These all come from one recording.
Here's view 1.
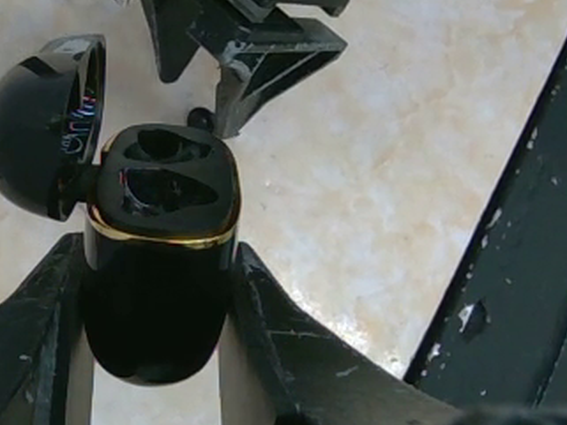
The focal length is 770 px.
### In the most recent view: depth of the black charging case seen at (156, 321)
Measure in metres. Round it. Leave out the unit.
0.11

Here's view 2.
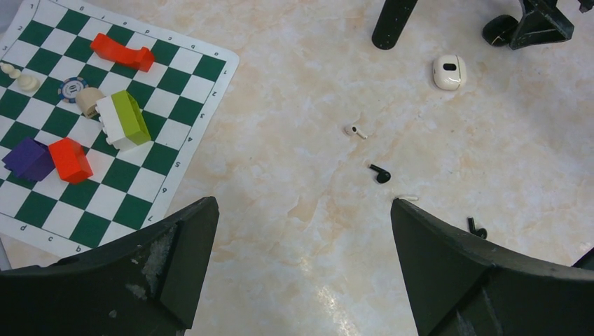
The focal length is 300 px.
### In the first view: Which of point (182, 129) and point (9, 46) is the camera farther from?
point (9, 46)

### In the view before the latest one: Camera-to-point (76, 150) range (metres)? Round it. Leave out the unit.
0.10

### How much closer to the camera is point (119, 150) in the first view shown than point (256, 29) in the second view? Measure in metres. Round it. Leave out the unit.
0.35

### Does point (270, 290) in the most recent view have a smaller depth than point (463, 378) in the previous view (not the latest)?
yep

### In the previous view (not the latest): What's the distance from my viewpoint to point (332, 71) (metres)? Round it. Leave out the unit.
0.46

